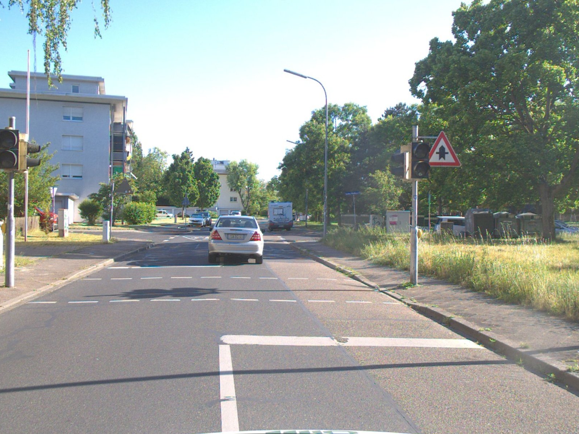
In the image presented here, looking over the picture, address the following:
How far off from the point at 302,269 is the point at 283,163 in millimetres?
40576

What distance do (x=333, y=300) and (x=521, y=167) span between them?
22.7m

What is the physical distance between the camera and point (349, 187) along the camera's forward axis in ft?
161

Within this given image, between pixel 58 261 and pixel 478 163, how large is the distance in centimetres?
1798

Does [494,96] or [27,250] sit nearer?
[27,250]

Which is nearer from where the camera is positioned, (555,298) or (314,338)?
(314,338)

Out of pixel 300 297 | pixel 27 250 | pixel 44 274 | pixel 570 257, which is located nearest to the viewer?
pixel 300 297

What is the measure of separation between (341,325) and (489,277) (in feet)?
16.8

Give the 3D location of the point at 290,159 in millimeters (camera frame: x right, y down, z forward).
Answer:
(95, -5360, 56938)

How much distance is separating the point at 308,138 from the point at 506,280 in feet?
149

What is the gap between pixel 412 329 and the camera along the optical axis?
8.24 meters

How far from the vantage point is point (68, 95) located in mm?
56745

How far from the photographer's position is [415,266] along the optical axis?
15824 mm

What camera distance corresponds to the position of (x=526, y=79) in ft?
80.3

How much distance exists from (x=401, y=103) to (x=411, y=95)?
131 ft

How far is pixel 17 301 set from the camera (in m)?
10.3

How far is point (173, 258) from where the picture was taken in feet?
65.1

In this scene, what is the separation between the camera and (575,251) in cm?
1924

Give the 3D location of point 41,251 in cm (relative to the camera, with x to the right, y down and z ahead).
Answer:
(-912, 122, 2136)

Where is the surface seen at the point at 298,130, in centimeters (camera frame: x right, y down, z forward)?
(82, -768, 5446)

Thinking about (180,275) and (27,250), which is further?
(27,250)

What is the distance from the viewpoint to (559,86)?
26918 mm

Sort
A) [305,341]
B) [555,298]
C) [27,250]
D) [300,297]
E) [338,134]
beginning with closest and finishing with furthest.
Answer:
[305,341] < [555,298] < [300,297] < [27,250] < [338,134]
